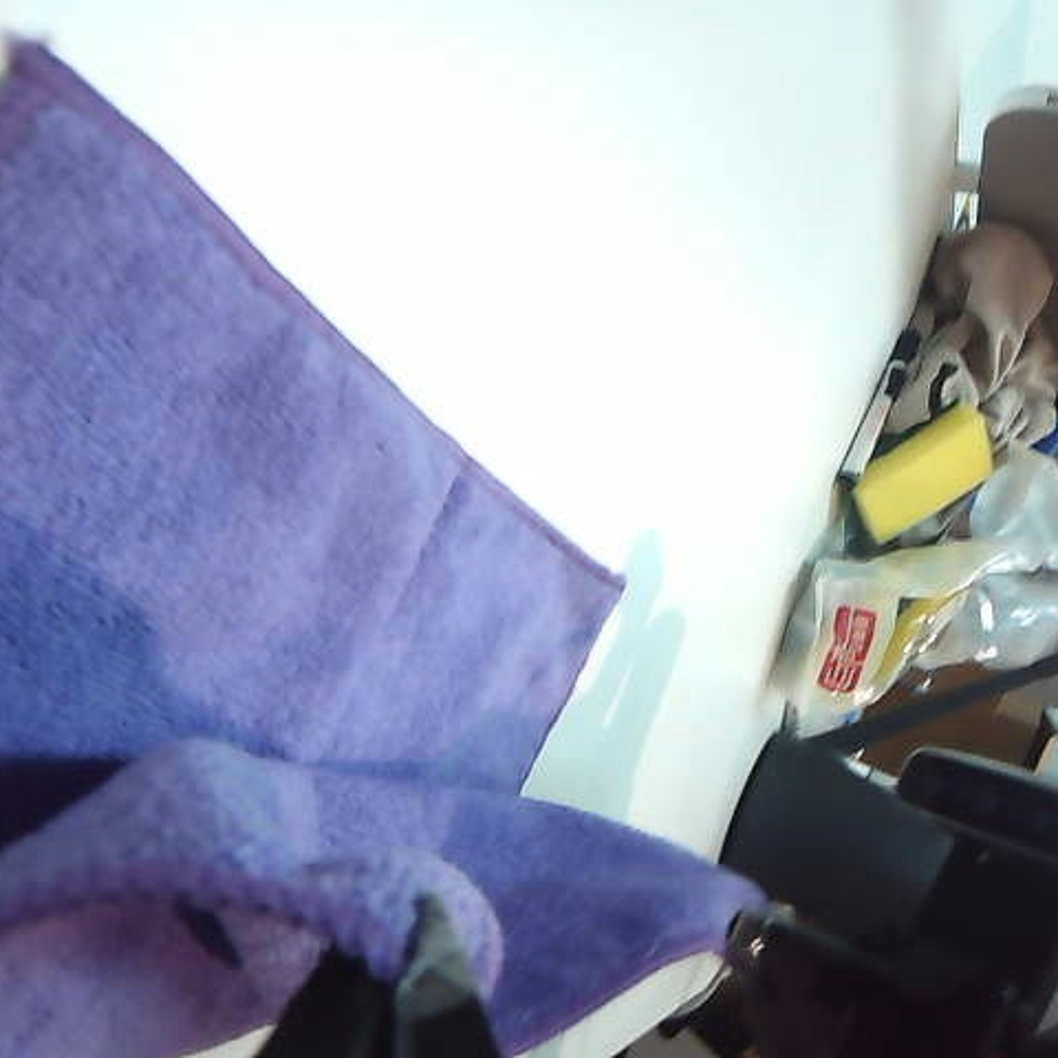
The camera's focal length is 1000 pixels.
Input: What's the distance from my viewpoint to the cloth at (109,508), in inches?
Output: Approx. 6.6 in.
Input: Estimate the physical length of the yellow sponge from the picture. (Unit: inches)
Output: Approx. 4.3 in.
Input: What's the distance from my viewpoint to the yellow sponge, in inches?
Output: Approx. 30.1 in.
